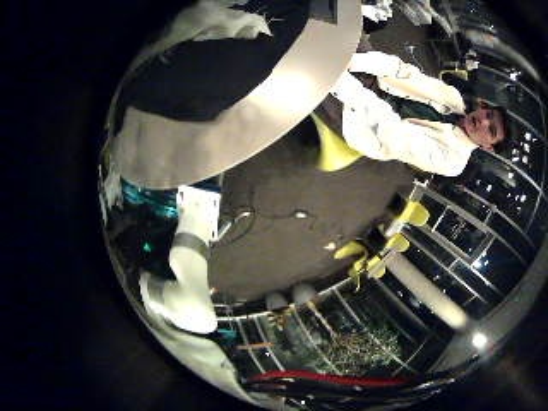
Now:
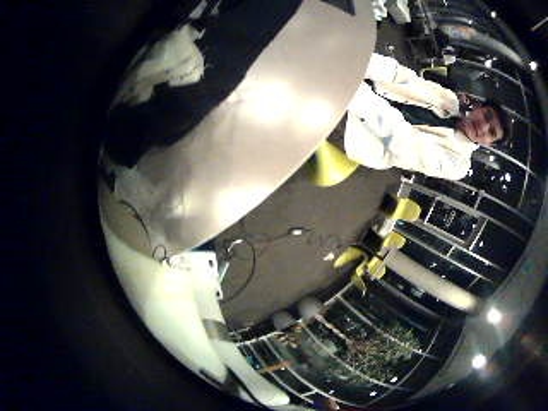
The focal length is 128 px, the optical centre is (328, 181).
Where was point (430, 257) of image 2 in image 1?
[434, 269]
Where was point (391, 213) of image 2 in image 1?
[399, 214]
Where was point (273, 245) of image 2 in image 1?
[277, 224]
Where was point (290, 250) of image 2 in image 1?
[292, 232]
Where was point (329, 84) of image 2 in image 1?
[310, 79]
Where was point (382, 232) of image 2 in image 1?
[388, 232]
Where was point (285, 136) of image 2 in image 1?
[274, 113]
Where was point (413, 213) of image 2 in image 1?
[421, 217]
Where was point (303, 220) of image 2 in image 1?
[309, 204]
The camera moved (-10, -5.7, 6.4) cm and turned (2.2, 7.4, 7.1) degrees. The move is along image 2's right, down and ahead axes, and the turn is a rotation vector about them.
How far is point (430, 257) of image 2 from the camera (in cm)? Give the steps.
Match in image 1: (434, 269)
Lens distortion: too large to triangulate
Depth ≈ 358.7 cm
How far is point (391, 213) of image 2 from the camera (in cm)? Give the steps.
Match in image 1: (399, 214)
Lens distortion: too large to triangulate
Depth ≈ 241.7 cm
